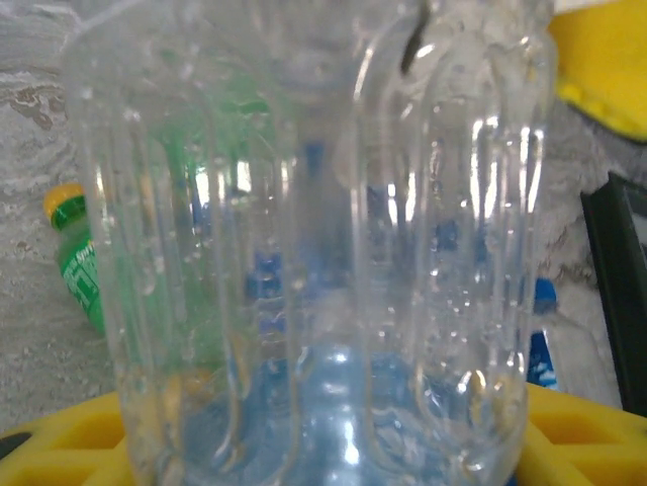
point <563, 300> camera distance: 0.386 m
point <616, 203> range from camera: 0.438 m
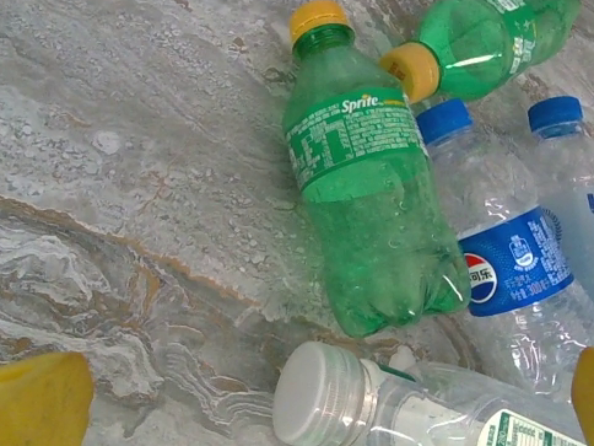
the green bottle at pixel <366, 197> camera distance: 0.196 m
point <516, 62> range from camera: 0.261 m
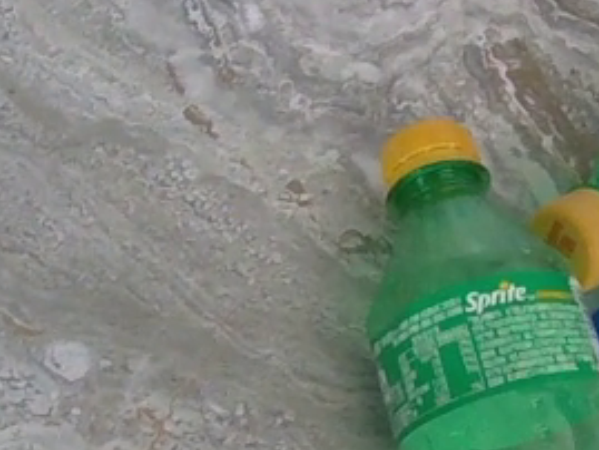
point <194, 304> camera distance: 0.246 m
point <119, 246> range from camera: 0.246 m
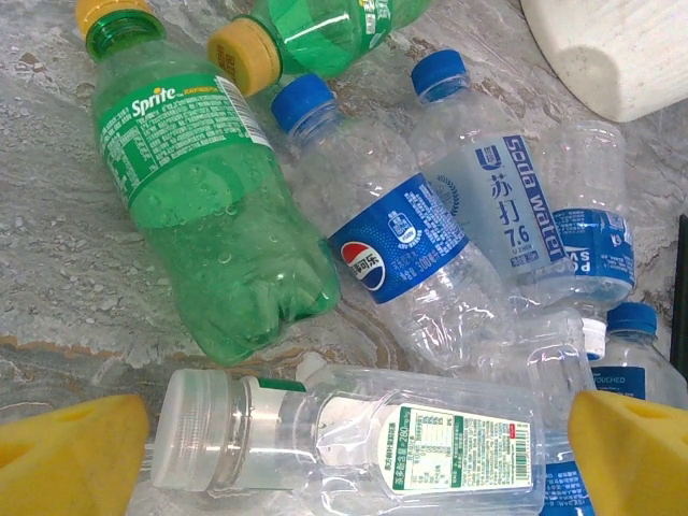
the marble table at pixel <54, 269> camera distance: 0.164 m
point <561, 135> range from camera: 0.301 m
